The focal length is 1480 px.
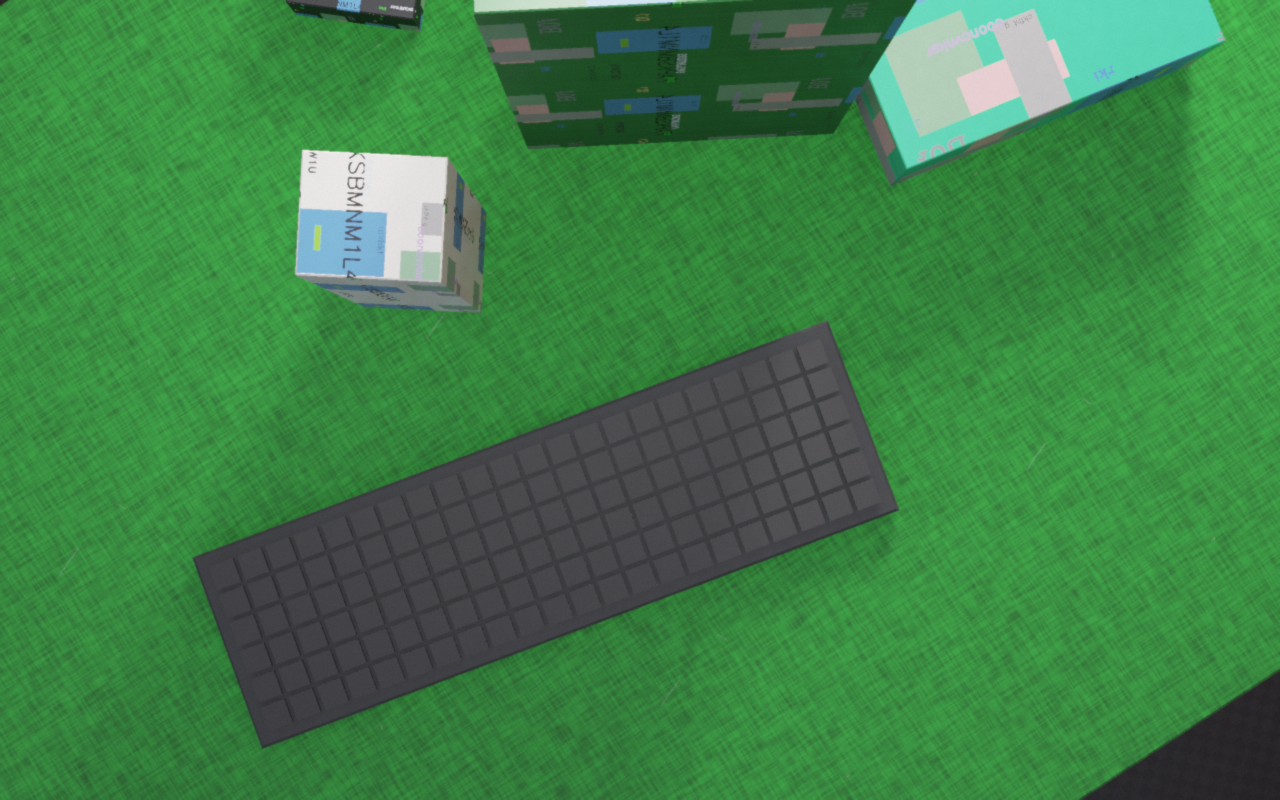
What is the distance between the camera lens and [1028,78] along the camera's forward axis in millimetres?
906

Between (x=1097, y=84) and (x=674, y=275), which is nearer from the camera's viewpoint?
(x=1097, y=84)

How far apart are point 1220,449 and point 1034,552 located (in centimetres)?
13.8

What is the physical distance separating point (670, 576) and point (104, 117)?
1.553 feet

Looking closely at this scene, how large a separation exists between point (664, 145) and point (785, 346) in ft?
0.503

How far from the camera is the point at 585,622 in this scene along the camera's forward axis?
0.945 m

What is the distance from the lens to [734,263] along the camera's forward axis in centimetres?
96.5

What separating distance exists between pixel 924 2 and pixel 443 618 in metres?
0.486

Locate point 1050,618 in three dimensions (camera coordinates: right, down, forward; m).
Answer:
(0.265, 0.141, 0.959)

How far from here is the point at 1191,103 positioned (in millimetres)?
966

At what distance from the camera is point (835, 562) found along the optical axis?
37.79 inches

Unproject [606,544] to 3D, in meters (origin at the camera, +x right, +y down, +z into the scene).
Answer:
(-0.021, 0.092, 0.947)

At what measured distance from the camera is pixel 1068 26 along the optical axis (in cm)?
90.6

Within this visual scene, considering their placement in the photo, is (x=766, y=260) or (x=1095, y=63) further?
(x=766, y=260)

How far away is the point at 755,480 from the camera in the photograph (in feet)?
3.098

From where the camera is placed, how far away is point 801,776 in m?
0.957

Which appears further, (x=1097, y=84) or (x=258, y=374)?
(x=258, y=374)
